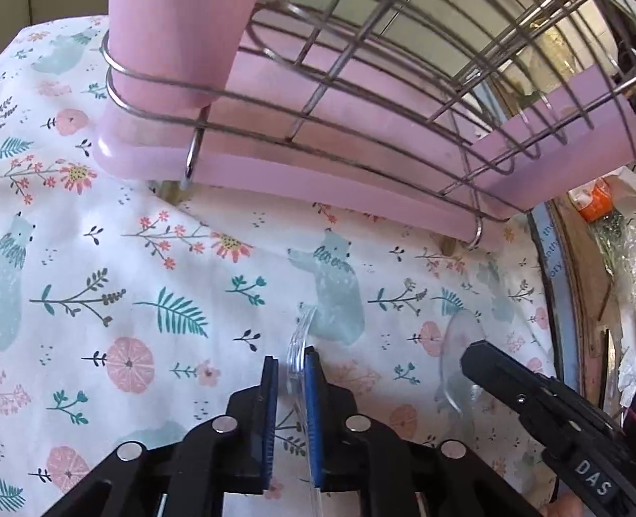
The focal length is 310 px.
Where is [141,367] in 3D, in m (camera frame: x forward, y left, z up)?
(0.105, 0.071, -0.043)

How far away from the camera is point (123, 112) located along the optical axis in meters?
0.102

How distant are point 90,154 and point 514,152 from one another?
0.697 ft

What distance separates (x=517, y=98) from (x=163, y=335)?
608 mm

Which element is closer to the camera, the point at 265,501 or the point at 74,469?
the point at 74,469

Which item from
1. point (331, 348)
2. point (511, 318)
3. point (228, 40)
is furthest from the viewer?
point (511, 318)

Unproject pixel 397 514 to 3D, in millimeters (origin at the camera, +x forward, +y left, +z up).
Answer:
(45, -17, -50)

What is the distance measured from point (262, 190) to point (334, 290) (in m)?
0.061

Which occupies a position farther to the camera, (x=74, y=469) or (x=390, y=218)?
(x=390, y=218)

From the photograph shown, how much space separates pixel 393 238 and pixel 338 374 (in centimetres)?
9.2

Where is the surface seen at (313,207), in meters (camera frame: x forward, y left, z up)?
(0.171, 0.002, 0.028)

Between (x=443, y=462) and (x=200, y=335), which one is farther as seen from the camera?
(x=200, y=335)

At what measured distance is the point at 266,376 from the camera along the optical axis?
0.336 feet

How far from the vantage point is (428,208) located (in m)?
0.168

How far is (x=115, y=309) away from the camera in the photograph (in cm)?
10.8

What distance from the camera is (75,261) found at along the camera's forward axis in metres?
0.105

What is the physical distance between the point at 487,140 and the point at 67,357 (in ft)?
0.854

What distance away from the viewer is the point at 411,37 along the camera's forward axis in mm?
810

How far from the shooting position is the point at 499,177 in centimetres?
16.8

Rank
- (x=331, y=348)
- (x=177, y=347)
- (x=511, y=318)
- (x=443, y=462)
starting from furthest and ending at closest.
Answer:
(x=511, y=318) → (x=331, y=348) → (x=177, y=347) → (x=443, y=462)

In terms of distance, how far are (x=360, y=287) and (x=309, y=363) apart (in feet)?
0.202

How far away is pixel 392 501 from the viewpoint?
0.049 metres

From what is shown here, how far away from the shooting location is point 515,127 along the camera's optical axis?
0.502ft
